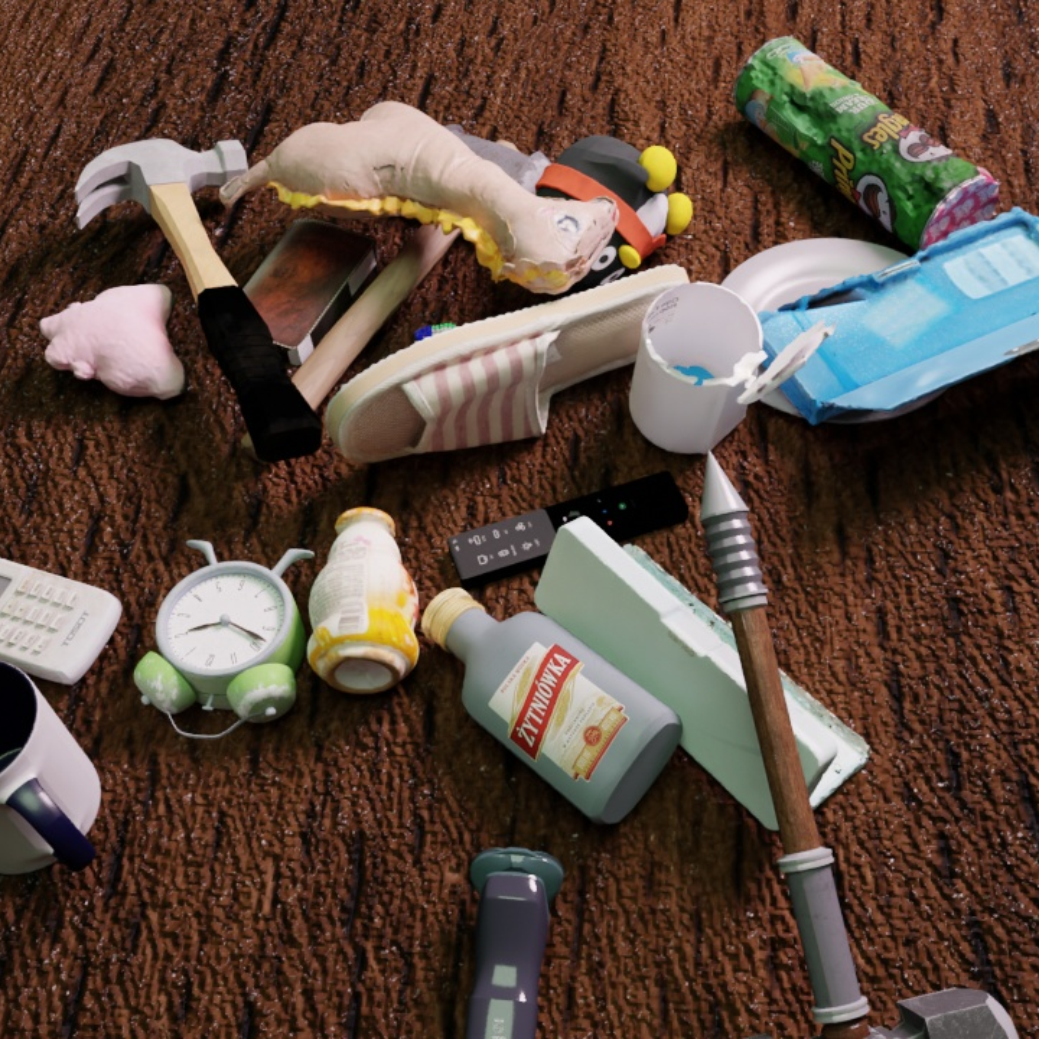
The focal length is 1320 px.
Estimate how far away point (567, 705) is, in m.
0.712
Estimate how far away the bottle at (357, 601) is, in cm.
77.5
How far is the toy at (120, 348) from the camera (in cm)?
91.7
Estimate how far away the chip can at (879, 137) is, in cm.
99.6
